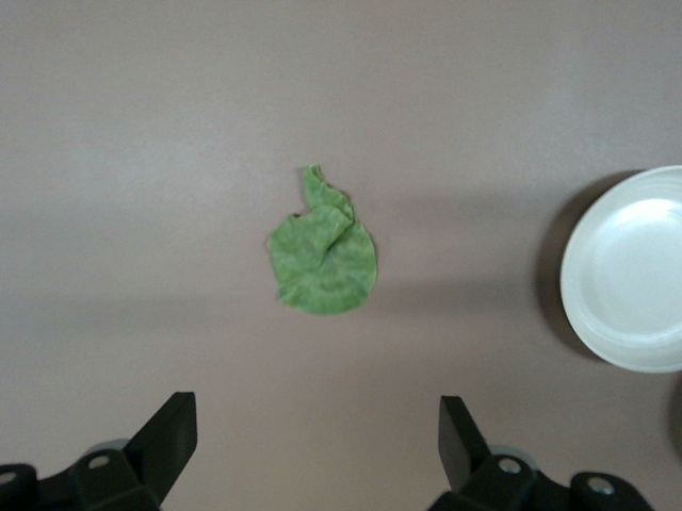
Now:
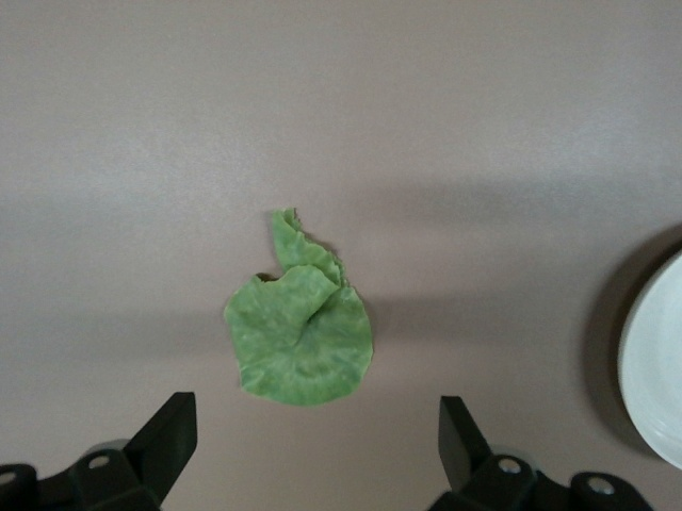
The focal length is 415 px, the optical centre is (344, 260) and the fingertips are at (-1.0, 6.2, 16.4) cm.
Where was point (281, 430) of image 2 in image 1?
[309, 335]
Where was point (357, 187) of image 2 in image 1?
[365, 150]
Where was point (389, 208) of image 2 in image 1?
[388, 165]
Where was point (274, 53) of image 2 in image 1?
[303, 49]
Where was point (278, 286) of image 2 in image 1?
[307, 220]
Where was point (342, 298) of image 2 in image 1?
[354, 232]
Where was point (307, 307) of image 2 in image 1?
[329, 236]
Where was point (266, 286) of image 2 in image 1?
[298, 221]
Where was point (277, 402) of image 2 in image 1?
[306, 313]
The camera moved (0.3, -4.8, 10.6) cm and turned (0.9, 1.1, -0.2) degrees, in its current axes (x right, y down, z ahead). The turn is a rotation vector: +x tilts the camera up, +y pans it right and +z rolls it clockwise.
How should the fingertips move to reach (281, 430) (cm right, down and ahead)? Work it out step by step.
Same point in image 1: (309, 335)
Lens distortion: small
Without the rotation = (309, 335) rotated by (-0.9, -1.1, 0.2) degrees = (301, 342)
Disparity in y = 342 − 430 = -88 px
Pixels from centre = 342 − 260 = 82 px
Depth = (focal length × move down − pixels from centre × move ahead) / disparity = (415 × (-4.8) − 82 × 10.6) / (-88) = (-1992 − 869.2) / (-88) = -2861.2 / (-88) = 32.5 cm
Right of the camera ≈ -4.9 cm
Down from the camera ≈ 13.5 cm
Offset = (right, down, depth) − fingertips = (-4.9, 13.5, 32.5) − (-1.0, 6.2, 16.4) = (-3.9, 7.3, 16.1) cm
Would the fingertips close on that exact spot? no
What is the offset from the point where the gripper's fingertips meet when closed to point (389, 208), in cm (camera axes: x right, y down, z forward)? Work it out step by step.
Same point in image 1: (388, 165)
Lens distortion: small
Without the rotation = (388, 165) rotated by (-0.9, -1.1, 0.2) degrees = (380, 172)
Disparity in y = 172 − 208 = -36 px
Pixels from centre = 172 − 260 = -88 px
Depth = (focal length × move down − pixels from centre × move ahead) / disparity = (415 × (-4.8) − (-88) × 10.6) / (-36) = (-1992 − (-932.8)) / (-36) = -1059.2 / (-36) = 29.4 cm
Right of the camera = (x − centre x) × depth / focal length = (389 − 344) × 29.4 / 415 = 3.2 cm
Down from the camera = (y − centre y) × depth / focal length = (208 − 260) × 29.4 / 415 = -3.7 cm
Offset = (right, down, depth) − fingertips = (3.2, -3.7, 29.4) − (-1.0, 6.2, 16.4) = (4.2, -9.9, 13.0) cm
Would the fingertips close on that exact spot? no
